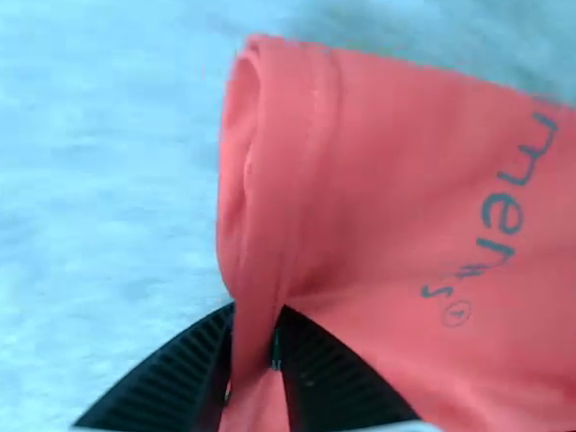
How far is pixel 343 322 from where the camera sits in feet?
0.494

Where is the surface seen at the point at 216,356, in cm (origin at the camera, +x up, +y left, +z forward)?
(-3.1, 1.6, 9.8)

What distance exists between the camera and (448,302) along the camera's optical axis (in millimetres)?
154

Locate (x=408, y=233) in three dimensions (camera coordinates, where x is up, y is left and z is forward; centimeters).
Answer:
(-0.6, -3.9, 14.5)

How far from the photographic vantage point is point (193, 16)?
116mm

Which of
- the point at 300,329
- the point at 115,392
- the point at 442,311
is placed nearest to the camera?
the point at 115,392

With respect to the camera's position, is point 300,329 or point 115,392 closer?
point 115,392

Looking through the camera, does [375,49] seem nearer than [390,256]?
Yes

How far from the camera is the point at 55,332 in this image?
0.174 metres

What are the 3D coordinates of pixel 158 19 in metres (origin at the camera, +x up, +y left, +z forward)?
(0.051, 0.034, 0.115)

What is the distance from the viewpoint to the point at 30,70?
4.72 inches

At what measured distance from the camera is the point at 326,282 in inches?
5.79

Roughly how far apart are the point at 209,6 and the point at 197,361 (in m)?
0.088

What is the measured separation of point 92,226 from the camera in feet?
0.489

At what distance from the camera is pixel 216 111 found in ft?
0.425

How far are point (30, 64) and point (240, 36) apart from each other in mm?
58

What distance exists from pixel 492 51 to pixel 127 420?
130 millimetres

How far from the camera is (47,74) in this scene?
0.121 metres

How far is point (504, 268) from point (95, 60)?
5.70 inches

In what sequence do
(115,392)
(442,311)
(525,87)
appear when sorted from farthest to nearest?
1. (442,311)
2. (525,87)
3. (115,392)

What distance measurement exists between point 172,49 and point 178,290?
0.089 metres

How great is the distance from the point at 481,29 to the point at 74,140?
12.1 centimetres

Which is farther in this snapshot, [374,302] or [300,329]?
[374,302]
